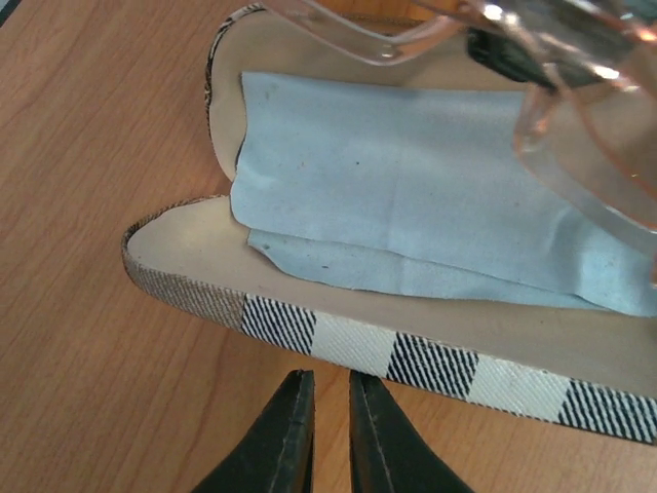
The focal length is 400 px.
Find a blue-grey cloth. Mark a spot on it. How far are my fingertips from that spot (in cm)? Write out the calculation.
Where the fingertips would meet: at (330, 394), depth: about 9.5 cm
Blue-grey cloth: at (395, 179), depth: about 12.7 cm
Ahead = object depth - fingertip depth = 12.7 - 9.5 = 3.2 cm
Right of the fingertips: about 2.1 cm
Down from the fingertips: about -5.6 cm
Distance = sqrt(ahead^2 + right^2 + down^2) = sqrt(3.2^2 + 2.1^2 + (-5.6)^2) = 6.8 cm
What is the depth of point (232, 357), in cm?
13.8
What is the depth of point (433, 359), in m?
0.070
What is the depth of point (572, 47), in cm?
6.2
